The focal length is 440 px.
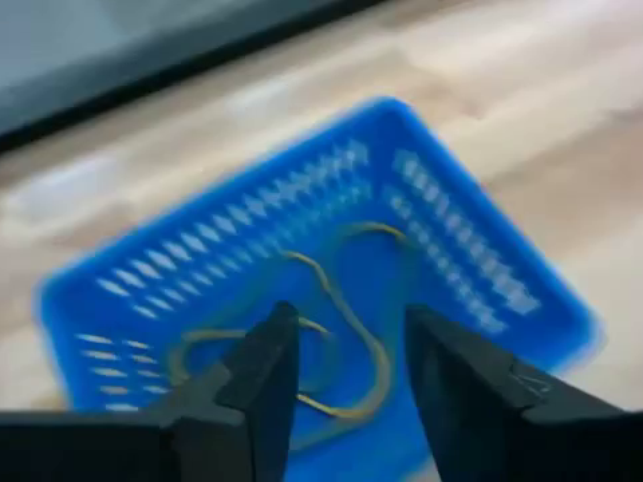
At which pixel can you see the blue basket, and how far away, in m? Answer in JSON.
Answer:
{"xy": [457, 255], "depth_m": 0.176}

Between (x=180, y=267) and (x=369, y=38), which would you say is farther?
(x=369, y=38)

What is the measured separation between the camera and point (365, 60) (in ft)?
0.835

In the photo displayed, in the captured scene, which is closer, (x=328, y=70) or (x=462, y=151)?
(x=462, y=151)

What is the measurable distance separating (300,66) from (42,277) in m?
0.182

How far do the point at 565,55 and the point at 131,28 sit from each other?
266 mm

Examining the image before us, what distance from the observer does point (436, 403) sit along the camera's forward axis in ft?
0.277

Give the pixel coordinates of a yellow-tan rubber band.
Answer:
(382, 371)

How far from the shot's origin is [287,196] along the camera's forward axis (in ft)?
0.588

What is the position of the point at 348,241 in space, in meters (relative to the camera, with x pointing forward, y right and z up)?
(0.207, 0.013, 0.000)

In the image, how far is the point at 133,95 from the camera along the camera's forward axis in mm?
248

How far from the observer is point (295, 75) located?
0.254 meters

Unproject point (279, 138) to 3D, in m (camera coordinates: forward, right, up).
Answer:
(0.237, -0.023, 0.056)

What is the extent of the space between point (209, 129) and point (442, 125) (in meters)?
0.128

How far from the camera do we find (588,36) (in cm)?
25.1

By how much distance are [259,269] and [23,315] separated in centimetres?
11.8

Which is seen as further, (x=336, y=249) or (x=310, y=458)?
(x=336, y=249)

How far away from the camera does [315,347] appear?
19.0cm

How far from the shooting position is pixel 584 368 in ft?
0.594
